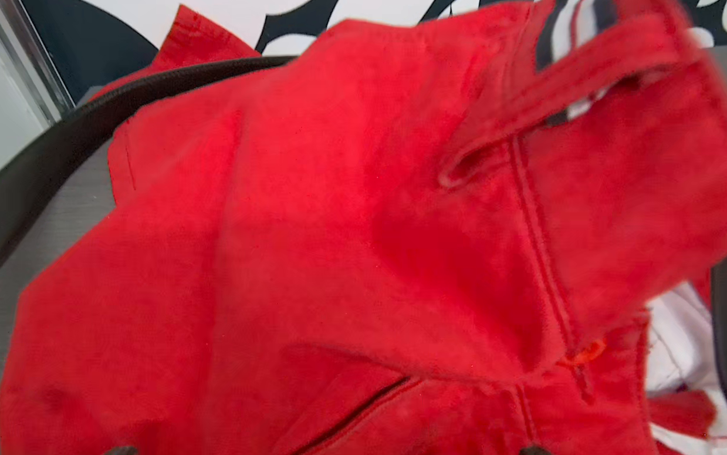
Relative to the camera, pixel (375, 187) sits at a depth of 11.7 centimeters.
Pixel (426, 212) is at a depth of 10.4 centimeters.
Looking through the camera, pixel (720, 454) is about 16.9 centimeters away.
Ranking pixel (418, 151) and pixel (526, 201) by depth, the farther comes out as pixel (418, 151).
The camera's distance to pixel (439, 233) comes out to 10.2 centimeters.
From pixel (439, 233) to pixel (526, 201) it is 2.1 centimeters.
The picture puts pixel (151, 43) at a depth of 41.2 centimeters.
